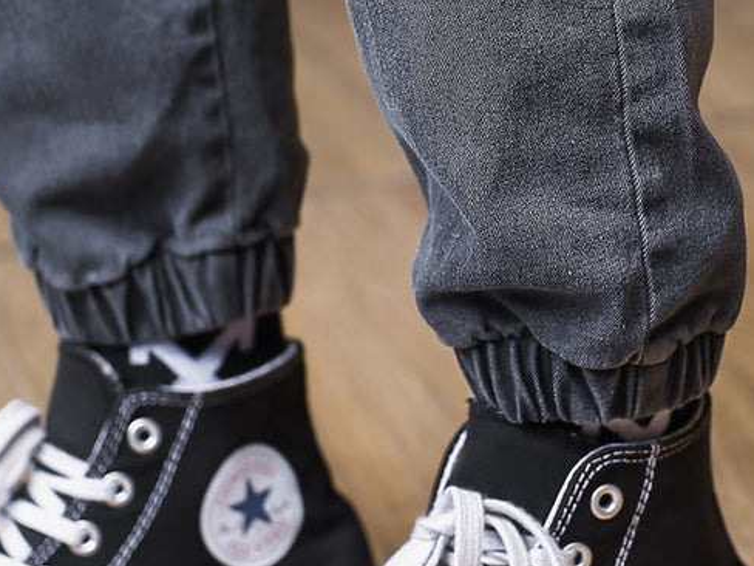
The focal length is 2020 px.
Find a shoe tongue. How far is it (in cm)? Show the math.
Pixel: (513, 460)
Opposite edges: (447, 455), (590, 450)
Size in the image = sqrt((590 - 447)**2 + (455 - 450)**2) = 143 px
Real size ~ 5.8 cm
Distance from the camera = focal length * real size / size in the image = 2020 * 5.8 / 143 = 81.9 cm
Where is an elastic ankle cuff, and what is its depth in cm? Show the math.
Pixel: (581, 388)
Opposite edges: (470, 382), (711, 379)
Size in the image = sqrt((711 - 470)**2 + (382 - 379)**2) = 241 px
Real size ~ 9.5 cm
Distance from the camera = focal length * real size / size in the image = 2020 * 9.5 / 241 = 79.6 cm
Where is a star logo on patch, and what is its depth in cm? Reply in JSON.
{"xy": [252, 509], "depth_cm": 92.9}
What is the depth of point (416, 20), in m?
0.74
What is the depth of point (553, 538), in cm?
80.5
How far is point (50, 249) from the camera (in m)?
0.90
